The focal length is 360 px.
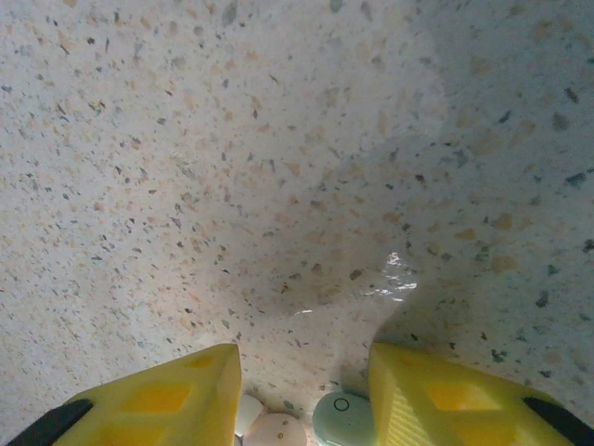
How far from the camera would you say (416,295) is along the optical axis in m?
0.078

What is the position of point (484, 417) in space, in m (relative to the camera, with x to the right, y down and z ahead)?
(0.030, 0.030, 0.057)

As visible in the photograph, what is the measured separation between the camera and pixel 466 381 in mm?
69

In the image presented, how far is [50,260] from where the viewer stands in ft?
0.450

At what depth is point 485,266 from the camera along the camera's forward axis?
69 millimetres

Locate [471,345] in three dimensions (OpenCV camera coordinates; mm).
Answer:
(38, 26, 78)

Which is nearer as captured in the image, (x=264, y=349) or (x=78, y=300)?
(x=264, y=349)

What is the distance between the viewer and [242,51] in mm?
70

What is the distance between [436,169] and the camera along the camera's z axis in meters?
0.065

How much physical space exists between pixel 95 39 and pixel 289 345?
0.297 feet

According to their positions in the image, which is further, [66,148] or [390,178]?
[66,148]

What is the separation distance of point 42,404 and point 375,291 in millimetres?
243

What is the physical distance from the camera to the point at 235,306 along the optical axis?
4.12 inches

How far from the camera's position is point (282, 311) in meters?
0.098

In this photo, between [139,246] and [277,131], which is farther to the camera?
[139,246]

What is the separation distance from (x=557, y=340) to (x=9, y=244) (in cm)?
18.3

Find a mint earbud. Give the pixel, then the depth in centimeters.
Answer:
(342, 421), 9.3 centimeters

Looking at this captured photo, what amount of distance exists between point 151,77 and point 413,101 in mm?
57
